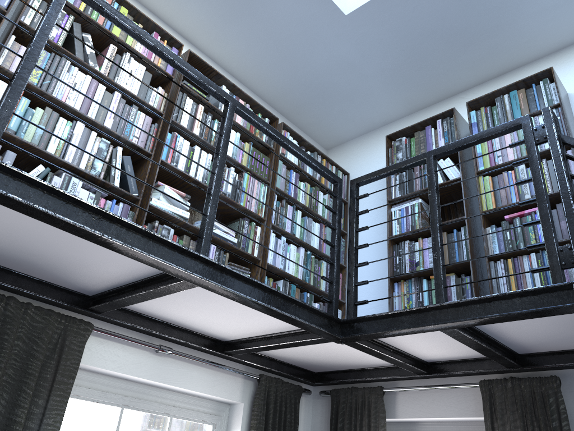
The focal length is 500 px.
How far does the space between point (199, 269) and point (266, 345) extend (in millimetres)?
997

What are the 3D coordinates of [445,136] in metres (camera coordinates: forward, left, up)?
(3.43, -1.10, 0.41)

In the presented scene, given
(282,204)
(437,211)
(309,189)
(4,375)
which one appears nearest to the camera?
(4,375)

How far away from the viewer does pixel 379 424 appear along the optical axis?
9.91ft

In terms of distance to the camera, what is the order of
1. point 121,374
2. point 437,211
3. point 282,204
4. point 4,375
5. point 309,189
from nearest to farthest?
point 4,375
point 437,211
point 121,374
point 282,204
point 309,189

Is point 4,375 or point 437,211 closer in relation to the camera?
point 4,375

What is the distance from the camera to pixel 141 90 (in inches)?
111

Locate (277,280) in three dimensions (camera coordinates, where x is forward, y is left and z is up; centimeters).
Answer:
(341, 6, -58)

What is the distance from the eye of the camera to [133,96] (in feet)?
9.06

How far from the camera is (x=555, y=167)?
209cm

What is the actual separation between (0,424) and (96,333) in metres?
0.59

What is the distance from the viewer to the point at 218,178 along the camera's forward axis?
2.14 meters

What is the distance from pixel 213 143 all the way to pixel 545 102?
2.06 meters

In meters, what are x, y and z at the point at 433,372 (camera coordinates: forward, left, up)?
(2.97, -0.87, -1.06)

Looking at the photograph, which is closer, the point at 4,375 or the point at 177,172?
the point at 4,375

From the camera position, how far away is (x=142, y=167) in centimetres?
275

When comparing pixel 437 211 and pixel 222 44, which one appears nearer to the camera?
pixel 437 211

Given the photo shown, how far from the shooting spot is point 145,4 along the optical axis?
3.40 meters

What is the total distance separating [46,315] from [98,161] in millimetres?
762

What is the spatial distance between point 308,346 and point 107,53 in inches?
79.1

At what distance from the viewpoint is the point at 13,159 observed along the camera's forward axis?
2.17 m

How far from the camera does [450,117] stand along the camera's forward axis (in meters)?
3.52

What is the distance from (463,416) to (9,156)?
2693 millimetres
